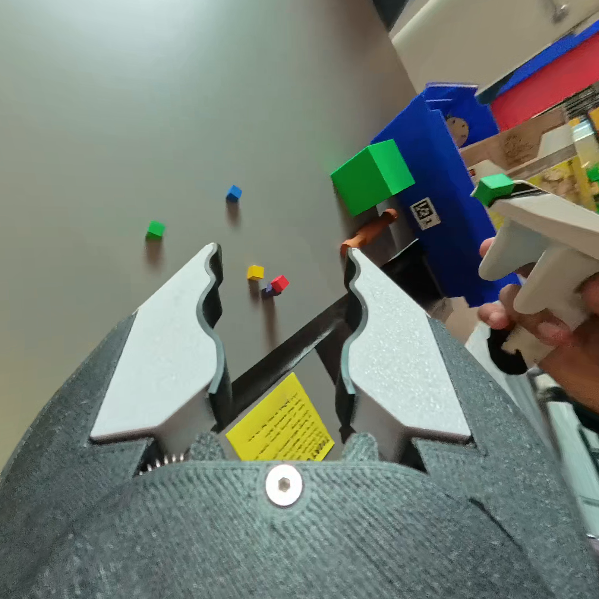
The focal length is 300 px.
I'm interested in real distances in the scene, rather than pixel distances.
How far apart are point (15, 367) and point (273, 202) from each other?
23.6 centimetres

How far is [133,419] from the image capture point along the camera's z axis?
0.064m

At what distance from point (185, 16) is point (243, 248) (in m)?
0.245

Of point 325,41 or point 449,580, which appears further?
point 325,41

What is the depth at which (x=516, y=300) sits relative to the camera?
17.4cm

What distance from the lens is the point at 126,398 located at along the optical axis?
68mm

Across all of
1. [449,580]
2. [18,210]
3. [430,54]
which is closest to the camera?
[449,580]

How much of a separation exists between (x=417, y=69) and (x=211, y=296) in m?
2.178

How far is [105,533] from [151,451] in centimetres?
1.5

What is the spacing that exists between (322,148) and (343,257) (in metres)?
0.144

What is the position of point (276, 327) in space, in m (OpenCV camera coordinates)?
(-0.022, 0.024, 0.275)

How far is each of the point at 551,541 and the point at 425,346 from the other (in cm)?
4.2

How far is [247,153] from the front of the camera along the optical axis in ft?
0.966

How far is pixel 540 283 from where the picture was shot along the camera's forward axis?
0.163 metres

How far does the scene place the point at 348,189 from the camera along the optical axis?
1.185ft

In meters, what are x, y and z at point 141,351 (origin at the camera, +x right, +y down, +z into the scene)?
(-0.042, 0.013, 0.079)

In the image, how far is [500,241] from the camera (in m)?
0.184

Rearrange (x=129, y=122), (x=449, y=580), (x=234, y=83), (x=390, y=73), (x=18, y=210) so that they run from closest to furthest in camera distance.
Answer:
(x=449, y=580), (x=18, y=210), (x=129, y=122), (x=234, y=83), (x=390, y=73)

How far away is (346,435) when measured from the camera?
297 mm

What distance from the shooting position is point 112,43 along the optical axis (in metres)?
0.231

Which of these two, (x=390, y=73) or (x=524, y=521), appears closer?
(x=524, y=521)

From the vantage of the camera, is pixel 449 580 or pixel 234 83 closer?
pixel 449 580

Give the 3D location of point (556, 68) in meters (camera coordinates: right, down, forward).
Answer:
(2.762, -2.503, 3.187)
